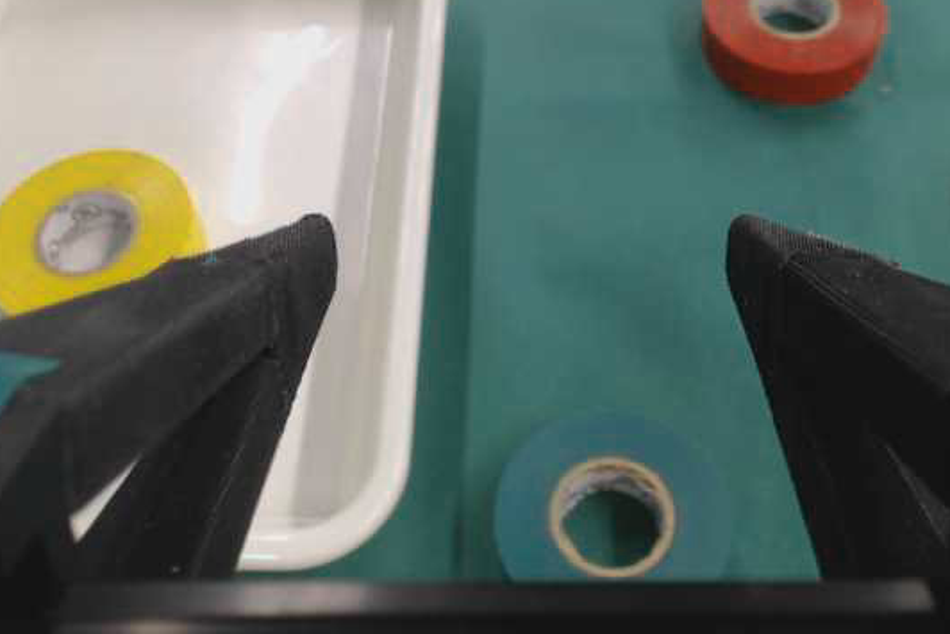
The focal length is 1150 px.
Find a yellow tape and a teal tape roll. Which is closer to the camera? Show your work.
Yellow tape: at (127, 195), depth ≈ 42.0 cm
Teal tape roll: at (620, 454), depth ≈ 36.5 cm
Compare the depths: 36.5 < 42.0
Closer to the camera: teal tape roll
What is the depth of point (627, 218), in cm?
43.6
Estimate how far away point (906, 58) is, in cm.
48.3
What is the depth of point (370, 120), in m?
0.468
